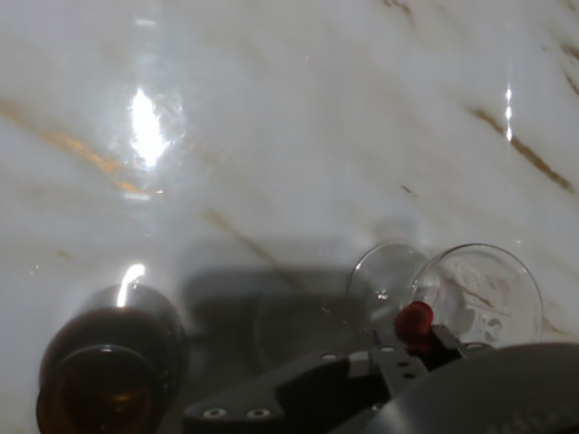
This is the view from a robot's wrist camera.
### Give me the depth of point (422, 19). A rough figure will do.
33 centimeters

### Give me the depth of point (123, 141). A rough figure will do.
29 centimeters

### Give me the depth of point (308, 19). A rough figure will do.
31 centimeters

